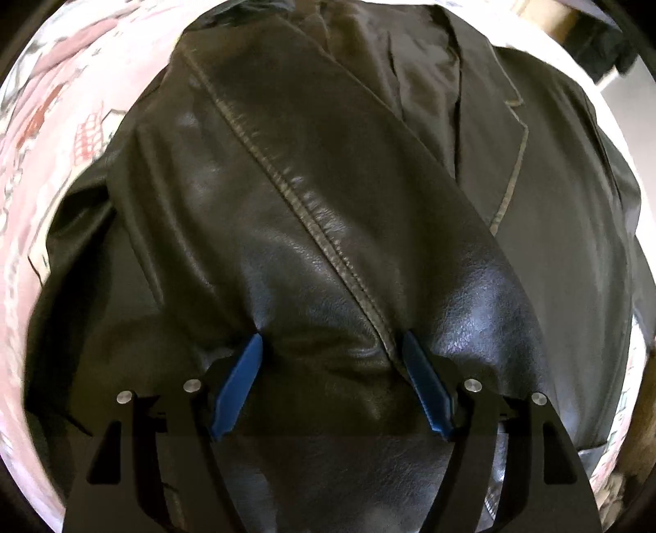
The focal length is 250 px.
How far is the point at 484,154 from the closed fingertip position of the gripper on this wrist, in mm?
160

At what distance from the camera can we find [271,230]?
0.110 metres

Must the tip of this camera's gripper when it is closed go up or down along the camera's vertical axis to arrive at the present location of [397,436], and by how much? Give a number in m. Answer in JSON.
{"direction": "down", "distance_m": 0.048}

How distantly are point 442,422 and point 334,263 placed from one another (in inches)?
3.01

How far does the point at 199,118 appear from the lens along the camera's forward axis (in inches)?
4.82

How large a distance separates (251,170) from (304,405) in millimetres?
118

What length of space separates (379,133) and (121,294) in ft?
0.574

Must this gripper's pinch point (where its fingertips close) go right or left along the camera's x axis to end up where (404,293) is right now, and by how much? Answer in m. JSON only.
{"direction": "right", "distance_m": 0.035}

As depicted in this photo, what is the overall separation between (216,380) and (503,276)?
142 millimetres

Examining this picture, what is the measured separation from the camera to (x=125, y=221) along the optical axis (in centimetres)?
11.3

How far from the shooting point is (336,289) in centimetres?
10.9

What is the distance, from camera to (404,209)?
11.8cm

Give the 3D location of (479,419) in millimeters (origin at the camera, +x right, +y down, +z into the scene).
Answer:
(45, 45, 56)

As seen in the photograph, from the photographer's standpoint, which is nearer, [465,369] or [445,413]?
[445,413]

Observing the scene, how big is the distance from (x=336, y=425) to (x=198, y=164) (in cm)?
15.4

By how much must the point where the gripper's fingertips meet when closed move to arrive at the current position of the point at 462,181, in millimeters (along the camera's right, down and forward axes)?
(84, -91, 4)

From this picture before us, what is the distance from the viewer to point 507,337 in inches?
4.33

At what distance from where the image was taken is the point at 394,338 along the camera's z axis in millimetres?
110

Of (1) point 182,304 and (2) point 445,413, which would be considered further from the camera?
(1) point 182,304

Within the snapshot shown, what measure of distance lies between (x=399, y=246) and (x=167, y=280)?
12.0 cm

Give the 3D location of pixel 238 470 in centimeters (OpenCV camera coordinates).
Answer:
(-4.8, 10.5, 9.4)

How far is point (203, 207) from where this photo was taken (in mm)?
115

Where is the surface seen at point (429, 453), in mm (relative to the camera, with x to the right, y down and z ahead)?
(53, 97, 99)

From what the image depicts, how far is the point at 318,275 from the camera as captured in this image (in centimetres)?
10.9
